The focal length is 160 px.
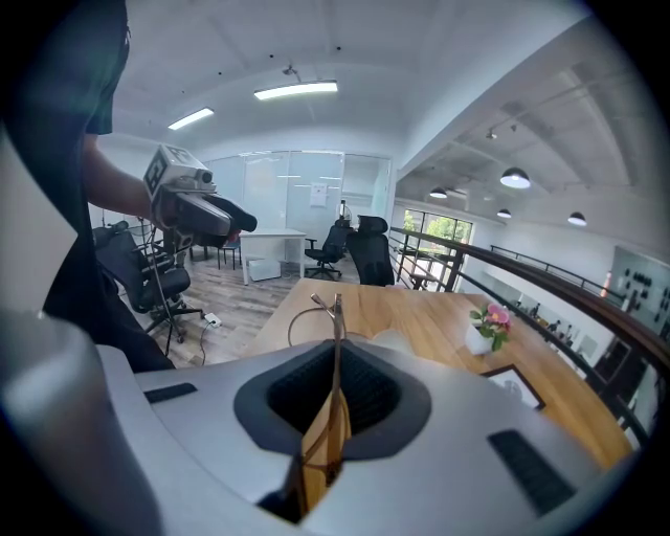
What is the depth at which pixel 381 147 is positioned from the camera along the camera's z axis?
2569mm

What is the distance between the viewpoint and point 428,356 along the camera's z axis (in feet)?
1.07

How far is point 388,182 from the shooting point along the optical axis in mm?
2787

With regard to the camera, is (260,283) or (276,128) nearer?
(260,283)

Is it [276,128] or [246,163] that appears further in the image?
[246,163]

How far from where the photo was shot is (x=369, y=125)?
2.44 m

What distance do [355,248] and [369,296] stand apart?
75.2 cm

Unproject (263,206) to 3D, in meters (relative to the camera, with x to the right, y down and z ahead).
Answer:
(-1.587, -1.234, 3.078)

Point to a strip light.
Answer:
(296, 90)

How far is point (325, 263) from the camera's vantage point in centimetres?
263.8

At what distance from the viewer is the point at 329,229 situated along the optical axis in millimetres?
3134

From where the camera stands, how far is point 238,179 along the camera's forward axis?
2.94 m

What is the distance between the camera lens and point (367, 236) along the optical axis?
4.612ft

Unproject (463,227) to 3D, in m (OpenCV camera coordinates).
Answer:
(5.052, -1.504, 5.363)

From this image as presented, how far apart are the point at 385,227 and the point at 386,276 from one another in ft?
1.51

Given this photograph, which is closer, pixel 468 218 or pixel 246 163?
pixel 246 163

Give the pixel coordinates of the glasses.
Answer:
[336, 313]

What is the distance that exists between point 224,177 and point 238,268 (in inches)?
87.59

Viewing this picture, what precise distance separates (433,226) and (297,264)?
5228 mm
